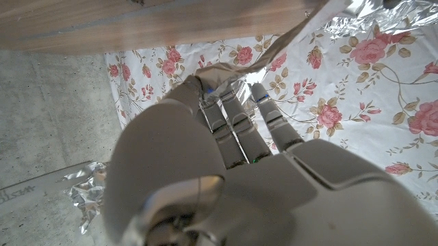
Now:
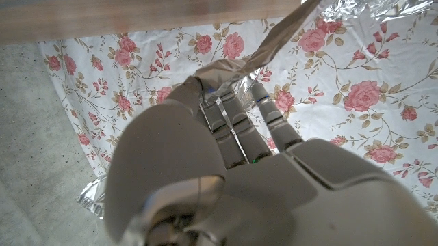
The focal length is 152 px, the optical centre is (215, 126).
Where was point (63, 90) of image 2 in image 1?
[117, 93]
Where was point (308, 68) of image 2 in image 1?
[361, 82]
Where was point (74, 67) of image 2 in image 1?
[128, 74]
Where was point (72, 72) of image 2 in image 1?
[126, 78]
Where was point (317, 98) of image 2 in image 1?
[372, 116]
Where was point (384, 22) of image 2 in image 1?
out of view
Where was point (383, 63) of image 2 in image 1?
out of view
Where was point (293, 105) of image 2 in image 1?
[340, 122]
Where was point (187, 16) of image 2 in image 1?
[233, 29]
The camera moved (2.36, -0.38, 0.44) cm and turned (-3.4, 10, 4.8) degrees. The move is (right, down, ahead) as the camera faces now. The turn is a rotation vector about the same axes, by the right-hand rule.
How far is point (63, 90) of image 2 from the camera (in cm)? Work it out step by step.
Same point in image 1: (117, 93)
Lens distortion: small
With the camera's turn undone = (117, 93) rotated by (3.4, -10, -4.8) degrees = (69, 89)
Shift in x = 69 - 63 = 6 px, too small to triangulate
Depth: about 62.9 cm
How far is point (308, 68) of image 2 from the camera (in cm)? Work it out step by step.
Same point in image 1: (361, 82)
Lens distortion: small, but non-square pixels can throw off triangulation
Depth: about 42.1 cm
